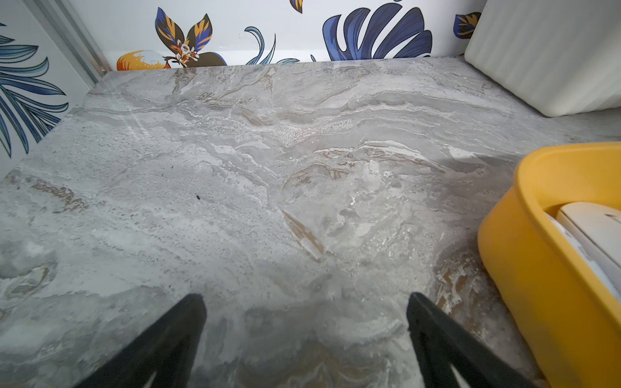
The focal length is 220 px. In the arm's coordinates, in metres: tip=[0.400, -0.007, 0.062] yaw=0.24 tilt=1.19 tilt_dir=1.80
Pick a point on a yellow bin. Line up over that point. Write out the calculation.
Yellow bin: at (553, 291)
Going straight down, the gripper lands at: (306, 331)
Offset right in the image ≈ 0.121 m
Offset up in the image ≈ 0.007 m
Image right, in the arm's axes = (cos(yaw), sin(yaw)) = (cos(0.24), sin(0.24)) = (0.971, 0.238)
Image up, in the arm's axes = (-sin(yaw), cos(yaw)) = (-0.238, 0.971)
Move = offset right × image right + offset up × image up = 0.121 × (0.971, 0.238) + 0.007 × (-0.238, 0.971) = (0.116, 0.036) m
Goal = tip + move = (0.400, -0.007) + (0.116, 0.036) = (0.516, 0.029) m
Distance to move = √(0.116² + 0.036²) = 0.121 m
Lined up before the move (within 0.02 m)? 0.121 ≥ 0.02, so no
